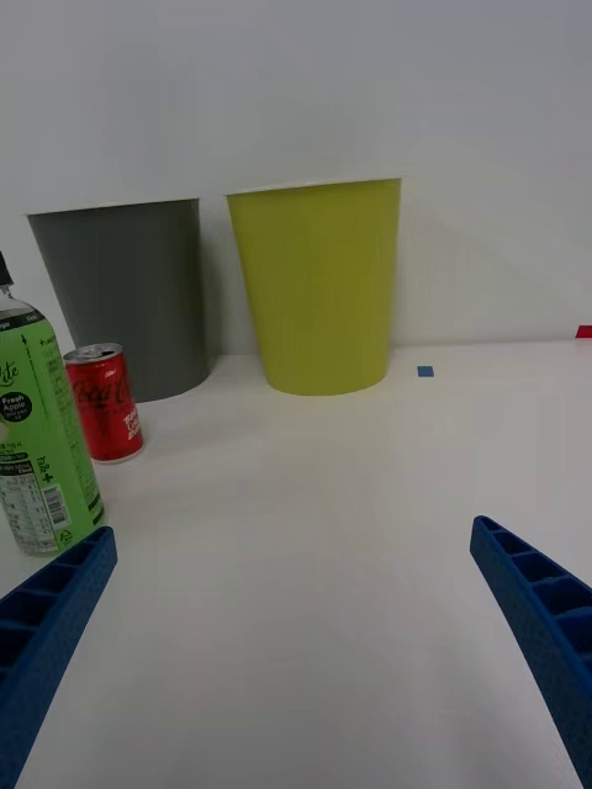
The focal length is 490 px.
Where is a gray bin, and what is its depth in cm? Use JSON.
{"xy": [130, 296], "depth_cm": 53.9}
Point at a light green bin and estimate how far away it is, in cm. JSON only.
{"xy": [321, 286], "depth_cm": 50.7}
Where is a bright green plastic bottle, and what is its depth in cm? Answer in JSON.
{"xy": [36, 432], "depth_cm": 30.7}
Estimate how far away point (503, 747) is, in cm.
20.4
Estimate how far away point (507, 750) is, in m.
0.20
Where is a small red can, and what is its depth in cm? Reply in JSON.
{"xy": [104, 404], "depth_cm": 43.2}
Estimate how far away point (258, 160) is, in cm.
62.3
